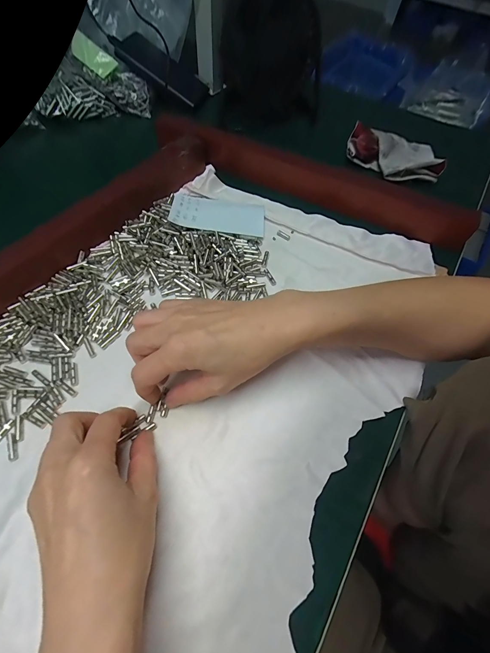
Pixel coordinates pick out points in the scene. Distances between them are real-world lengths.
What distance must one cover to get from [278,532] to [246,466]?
0.153 ft

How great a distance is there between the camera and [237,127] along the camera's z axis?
461 millimetres

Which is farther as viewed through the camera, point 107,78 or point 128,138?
point 128,138

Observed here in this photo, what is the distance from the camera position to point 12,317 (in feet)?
0.889

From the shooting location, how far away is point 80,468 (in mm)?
160

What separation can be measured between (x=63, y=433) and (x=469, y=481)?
25.2 centimetres

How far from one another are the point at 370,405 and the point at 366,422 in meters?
0.015

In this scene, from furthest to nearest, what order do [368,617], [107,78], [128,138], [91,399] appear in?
[128,138] → [107,78] → [368,617] → [91,399]

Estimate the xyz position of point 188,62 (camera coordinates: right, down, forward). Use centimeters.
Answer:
(-8.8, -40.6, 46.4)

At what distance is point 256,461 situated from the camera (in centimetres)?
22.3

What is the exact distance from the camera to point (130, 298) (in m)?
0.290

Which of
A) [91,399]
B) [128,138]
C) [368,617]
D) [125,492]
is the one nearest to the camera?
[125,492]

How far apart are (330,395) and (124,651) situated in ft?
0.631

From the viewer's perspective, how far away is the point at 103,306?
285mm

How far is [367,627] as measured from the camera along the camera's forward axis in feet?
1.010

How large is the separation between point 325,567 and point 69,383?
23.5cm

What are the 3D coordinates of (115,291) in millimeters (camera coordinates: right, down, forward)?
(-128, -34, 295)

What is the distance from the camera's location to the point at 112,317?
11.06 inches

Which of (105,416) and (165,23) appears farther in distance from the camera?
(165,23)

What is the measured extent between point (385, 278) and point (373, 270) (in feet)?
0.051

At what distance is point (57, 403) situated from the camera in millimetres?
241

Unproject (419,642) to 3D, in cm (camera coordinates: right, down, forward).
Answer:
(15.3, 27.9, 26.0)
